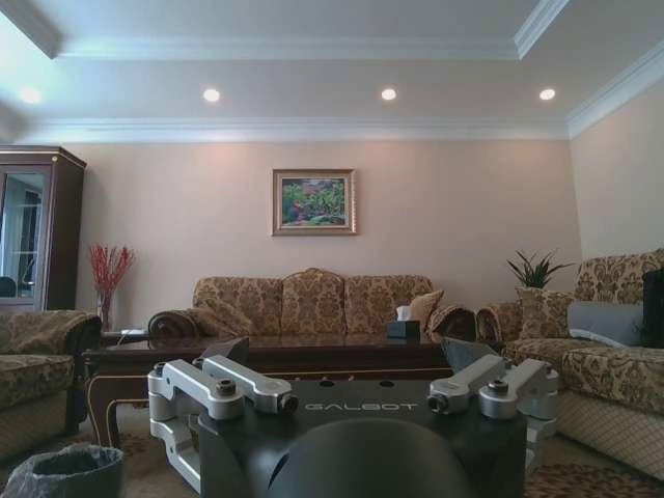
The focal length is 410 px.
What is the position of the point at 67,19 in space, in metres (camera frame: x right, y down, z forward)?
(-1.755, -1.578, 2.722)

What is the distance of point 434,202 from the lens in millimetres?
3909

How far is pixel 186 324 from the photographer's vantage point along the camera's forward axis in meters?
2.795

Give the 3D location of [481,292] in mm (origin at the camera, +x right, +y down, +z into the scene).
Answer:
(1442, 375, 3777)

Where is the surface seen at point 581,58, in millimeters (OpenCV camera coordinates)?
(1962, -1494, 3100)

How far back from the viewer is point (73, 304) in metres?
3.583

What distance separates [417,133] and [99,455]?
369.7 cm

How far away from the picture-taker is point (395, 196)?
12.817 feet

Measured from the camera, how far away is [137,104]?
3.634 metres

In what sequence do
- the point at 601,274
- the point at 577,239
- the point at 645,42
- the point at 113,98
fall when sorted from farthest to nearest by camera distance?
the point at 577,239 > the point at 113,98 > the point at 645,42 > the point at 601,274

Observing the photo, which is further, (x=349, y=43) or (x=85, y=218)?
(x=85, y=218)

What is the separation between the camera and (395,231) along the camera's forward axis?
385.2cm

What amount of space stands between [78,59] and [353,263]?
2715 mm

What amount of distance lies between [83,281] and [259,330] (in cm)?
182.2

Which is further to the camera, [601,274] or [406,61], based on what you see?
[406,61]

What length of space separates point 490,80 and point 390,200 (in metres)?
1.320

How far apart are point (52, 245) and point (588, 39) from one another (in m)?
4.442

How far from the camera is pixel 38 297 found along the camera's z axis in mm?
3264

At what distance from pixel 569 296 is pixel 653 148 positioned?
160.7 centimetres

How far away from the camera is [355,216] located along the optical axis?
385.7 centimetres

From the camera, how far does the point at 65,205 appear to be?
3525 millimetres

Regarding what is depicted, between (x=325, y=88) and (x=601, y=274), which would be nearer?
(x=601, y=274)

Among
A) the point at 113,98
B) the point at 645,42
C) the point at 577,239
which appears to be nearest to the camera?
the point at 645,42
